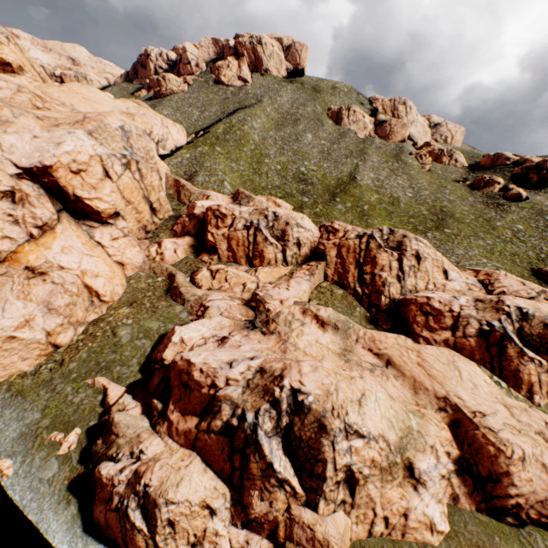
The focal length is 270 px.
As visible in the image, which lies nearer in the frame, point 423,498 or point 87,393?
point 423,498

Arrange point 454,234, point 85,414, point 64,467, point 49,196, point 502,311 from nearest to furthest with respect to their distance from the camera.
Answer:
point 64,467 → point 85,414 → point 502,311 → point 49,196 → point 454,234

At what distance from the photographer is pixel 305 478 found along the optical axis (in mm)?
16578

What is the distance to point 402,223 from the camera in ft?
171

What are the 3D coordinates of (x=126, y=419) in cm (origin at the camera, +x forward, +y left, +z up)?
(2034, 1097, -1084)

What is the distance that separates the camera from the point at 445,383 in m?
24.0

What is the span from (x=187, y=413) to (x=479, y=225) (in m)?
58.5

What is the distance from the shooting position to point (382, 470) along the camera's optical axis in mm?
17109

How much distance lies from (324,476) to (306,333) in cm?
1317

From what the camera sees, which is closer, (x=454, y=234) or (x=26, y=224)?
(x=26, y=224)

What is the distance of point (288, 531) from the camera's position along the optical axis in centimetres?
1598

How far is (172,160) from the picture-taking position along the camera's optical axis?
5816 cm

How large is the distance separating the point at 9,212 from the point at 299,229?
1307 inches

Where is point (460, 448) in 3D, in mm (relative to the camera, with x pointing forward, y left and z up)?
(20078, -13647, -12768)

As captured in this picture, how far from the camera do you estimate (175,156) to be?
59.1 meters

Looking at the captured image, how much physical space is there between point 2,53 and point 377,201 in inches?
2627

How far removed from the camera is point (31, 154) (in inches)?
1193

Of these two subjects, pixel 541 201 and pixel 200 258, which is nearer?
pixel 200 258

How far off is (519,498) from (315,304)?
73.1ft

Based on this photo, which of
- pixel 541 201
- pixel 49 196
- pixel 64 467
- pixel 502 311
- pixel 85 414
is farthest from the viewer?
pixel 541 201

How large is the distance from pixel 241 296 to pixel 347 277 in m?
14.3

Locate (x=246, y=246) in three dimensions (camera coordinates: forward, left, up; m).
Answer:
(39.12, 3.97, 3.97)

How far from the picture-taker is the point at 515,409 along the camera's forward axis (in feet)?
72.6
